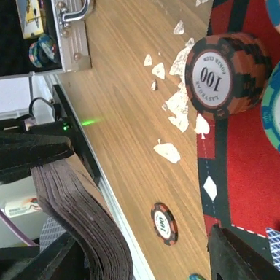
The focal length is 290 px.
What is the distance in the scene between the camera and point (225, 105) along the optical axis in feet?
0.43

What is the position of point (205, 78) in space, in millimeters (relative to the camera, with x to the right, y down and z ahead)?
(32, -30, 140)

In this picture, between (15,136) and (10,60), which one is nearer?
(15,136)

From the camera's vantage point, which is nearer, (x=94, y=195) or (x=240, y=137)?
(x=94, y=195)

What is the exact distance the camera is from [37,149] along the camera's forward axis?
11.4 cm

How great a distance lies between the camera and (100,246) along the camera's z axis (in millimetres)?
88

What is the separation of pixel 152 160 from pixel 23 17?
332mm

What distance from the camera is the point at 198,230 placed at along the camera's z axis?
21.5 cm

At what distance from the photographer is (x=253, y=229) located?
16.0 centimetres

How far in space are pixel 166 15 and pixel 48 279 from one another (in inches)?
6.90

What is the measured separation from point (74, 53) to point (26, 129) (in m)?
0.16

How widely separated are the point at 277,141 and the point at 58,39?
0.27m

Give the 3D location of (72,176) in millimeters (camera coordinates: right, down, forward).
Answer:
(-25, 14, 106)

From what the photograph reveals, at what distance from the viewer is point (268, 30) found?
12.7 cm

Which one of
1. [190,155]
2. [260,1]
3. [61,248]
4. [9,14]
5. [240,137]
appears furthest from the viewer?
[9,14]

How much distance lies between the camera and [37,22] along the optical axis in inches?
16.23

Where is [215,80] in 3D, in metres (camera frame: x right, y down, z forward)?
(0.036, -0.028, 0.135)

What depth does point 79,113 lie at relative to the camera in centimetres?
42.3

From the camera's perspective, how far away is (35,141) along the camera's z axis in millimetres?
120

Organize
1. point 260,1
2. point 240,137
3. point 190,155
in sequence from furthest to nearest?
point 190,155 > point 240,137 > point 260,1

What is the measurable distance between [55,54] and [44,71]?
10.5cm

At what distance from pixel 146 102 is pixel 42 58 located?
10.41 inches

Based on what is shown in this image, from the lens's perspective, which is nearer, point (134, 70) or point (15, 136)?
point (15, 136)
